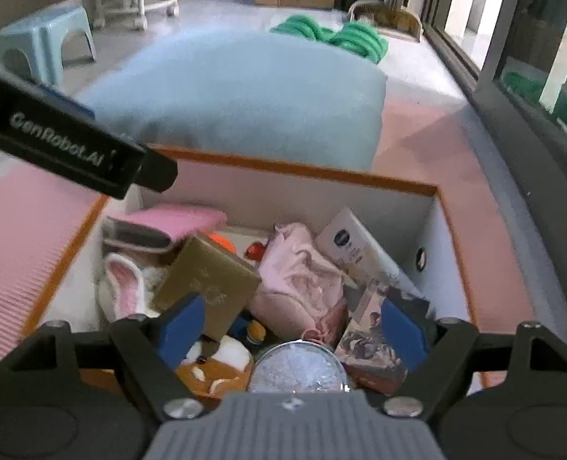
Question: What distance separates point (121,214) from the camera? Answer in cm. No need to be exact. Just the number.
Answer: 28

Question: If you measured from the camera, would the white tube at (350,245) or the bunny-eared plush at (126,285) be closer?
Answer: bunny-eared plush

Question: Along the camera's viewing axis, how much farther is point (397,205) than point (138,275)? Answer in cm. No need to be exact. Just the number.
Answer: 7

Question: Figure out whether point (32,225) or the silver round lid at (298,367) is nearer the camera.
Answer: silver round lid at (298,367)

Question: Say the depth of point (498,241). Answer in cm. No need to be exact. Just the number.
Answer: 41

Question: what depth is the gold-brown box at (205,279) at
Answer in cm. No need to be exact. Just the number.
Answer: 23

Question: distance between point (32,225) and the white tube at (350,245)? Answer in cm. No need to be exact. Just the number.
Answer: 36

